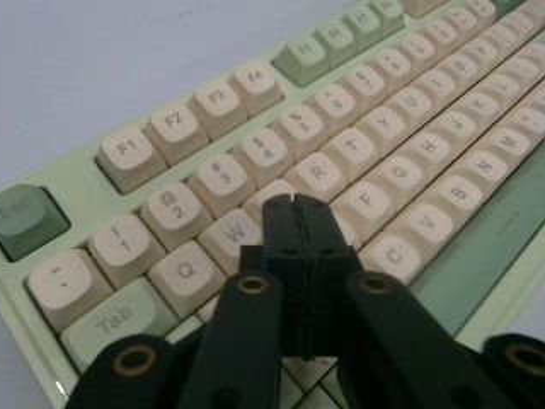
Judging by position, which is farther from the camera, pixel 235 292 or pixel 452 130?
pixel 452 130

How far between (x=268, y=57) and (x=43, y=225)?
0.113 meters

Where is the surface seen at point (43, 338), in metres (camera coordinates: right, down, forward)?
(-0.063, 0.037, 0.098)

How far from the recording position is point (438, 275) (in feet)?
0.387

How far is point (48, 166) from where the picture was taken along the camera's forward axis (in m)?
0.124

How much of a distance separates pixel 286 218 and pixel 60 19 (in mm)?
218

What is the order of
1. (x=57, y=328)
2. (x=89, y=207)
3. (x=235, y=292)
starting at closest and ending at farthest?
(x=235, y=292), (x=57, y=328), (x=89, y=207)

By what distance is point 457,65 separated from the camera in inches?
6.76

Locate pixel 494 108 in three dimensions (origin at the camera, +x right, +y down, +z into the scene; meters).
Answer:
(0.094, -0.041, 0.160)

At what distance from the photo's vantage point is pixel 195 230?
0.116 metres

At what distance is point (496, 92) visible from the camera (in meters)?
0.166

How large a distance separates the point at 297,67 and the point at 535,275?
0.116m

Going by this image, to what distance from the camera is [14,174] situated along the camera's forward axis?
0.514 feet

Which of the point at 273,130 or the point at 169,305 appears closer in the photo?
the point at 169,305

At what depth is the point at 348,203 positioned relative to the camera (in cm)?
12.7

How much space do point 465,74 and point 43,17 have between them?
0.781 feet

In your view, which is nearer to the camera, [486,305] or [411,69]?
[486,305]

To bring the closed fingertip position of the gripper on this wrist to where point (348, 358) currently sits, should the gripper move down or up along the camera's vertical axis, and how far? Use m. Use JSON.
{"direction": "down", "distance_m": 0.021}

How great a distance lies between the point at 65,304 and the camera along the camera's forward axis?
3.81 inches

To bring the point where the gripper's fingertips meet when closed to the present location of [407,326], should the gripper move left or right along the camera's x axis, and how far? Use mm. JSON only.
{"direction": "right", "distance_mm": 18}

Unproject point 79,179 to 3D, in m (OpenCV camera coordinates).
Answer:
(-0.066, -0.008, 0.123)

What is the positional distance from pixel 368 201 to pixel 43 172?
0.111m

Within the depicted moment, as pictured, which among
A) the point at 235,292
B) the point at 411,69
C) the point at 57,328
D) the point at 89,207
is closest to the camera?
the point at 235,292

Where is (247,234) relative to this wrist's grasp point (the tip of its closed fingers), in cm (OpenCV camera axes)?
(-1.2, 0.2, 0.3)

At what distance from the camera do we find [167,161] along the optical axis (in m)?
0.130

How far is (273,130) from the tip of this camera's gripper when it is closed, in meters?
0.043

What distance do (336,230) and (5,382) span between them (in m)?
0.117
